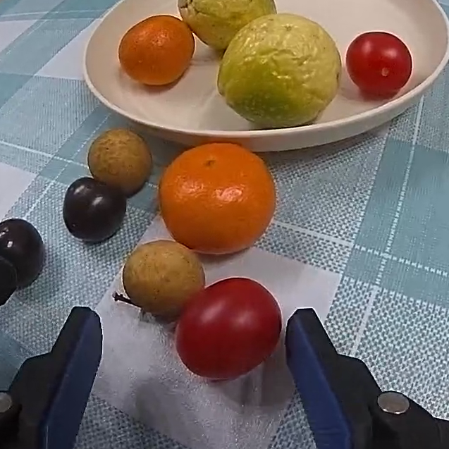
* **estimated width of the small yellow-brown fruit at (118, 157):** 1.0 in
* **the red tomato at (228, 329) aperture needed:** 1.2 in
